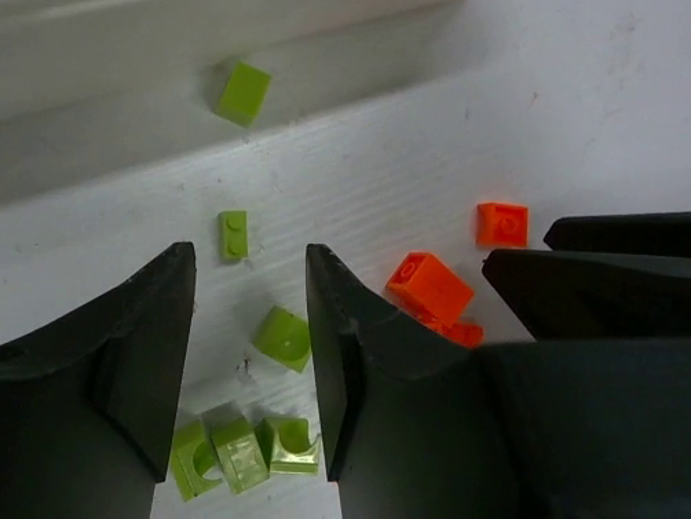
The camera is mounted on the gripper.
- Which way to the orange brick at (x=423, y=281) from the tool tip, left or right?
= right
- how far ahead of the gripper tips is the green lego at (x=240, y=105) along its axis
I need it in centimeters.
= 5.3
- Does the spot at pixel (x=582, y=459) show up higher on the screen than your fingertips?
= no
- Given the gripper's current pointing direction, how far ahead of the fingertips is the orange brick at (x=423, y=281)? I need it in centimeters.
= 1.2
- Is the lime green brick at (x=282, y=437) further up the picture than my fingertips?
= no
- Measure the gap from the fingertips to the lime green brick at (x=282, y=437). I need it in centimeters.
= 6.4
